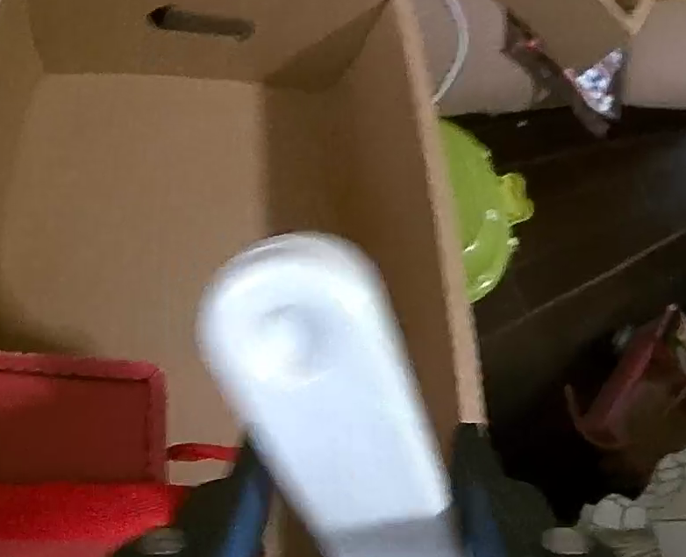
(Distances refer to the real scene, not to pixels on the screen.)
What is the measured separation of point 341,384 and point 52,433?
13.3 cm

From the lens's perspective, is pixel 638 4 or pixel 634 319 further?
pixel 634 319

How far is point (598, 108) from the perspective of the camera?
59.2 centimetres

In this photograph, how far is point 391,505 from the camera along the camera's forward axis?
0.270 ft

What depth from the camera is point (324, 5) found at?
0.301 m

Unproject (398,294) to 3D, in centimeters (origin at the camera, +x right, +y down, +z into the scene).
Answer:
(2.8, 0.8, 27.6)

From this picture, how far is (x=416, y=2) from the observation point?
1.486 feet

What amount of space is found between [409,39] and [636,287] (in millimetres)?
973

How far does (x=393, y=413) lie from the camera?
77 mm

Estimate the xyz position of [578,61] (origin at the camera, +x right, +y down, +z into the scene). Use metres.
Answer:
(0.243, -0.229, 0.496)

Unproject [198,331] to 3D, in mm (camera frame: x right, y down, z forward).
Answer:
(-83, 30, 302)

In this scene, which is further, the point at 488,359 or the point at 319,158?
the point at 488,359

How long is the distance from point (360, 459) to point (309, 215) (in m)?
0.280

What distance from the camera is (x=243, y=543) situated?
8.3 centimetres

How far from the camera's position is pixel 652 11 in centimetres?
66.7

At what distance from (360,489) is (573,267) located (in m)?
1.000

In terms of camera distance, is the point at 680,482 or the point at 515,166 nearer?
the point at 680,482

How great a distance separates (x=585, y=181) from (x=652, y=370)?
1.452 ft

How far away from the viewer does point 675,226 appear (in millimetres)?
1175

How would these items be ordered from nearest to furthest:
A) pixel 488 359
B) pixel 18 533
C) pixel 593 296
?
pixel 18 533
pixel 488 359
pixel 593 296

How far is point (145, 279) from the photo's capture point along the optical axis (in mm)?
301

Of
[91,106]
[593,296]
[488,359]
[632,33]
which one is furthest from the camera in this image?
[593,296]

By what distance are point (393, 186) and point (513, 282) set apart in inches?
26.69
